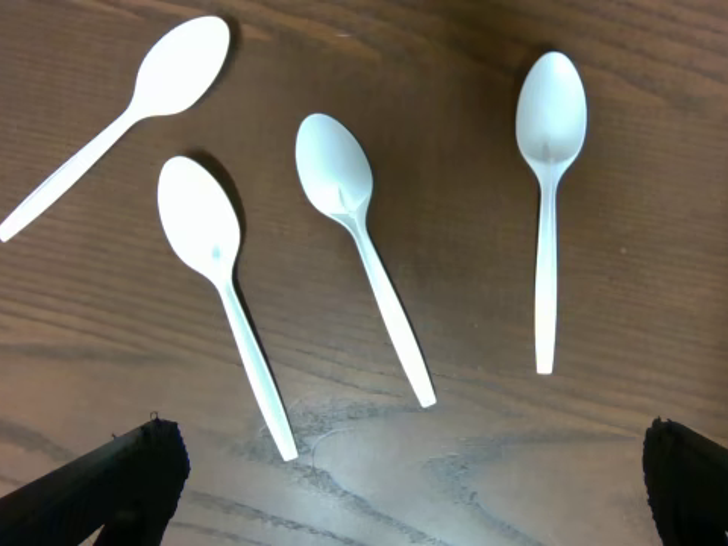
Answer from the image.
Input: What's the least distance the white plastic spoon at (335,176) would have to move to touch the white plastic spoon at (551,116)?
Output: Approximately 0.06 meters.
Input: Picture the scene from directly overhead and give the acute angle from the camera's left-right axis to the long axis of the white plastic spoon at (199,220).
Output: Approximately 65 degrees.
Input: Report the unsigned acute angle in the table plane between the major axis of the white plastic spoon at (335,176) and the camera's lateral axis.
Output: Approximately 63 degrees.
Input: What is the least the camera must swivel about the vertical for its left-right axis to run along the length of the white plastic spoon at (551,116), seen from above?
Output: Approximately 90 degrees.
